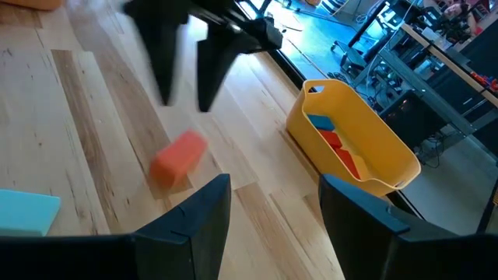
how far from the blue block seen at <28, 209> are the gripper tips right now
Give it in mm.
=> approximately 193 millimetres
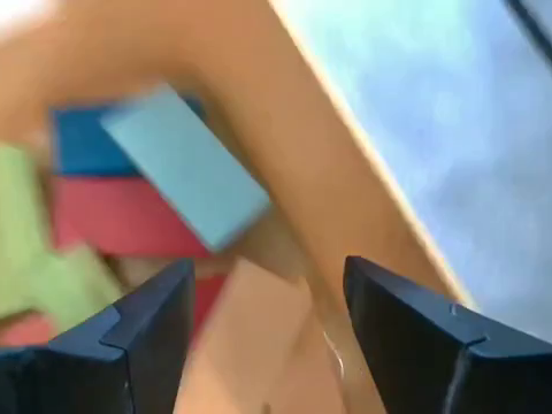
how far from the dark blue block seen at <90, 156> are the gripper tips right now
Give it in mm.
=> approximately 77 millimetres
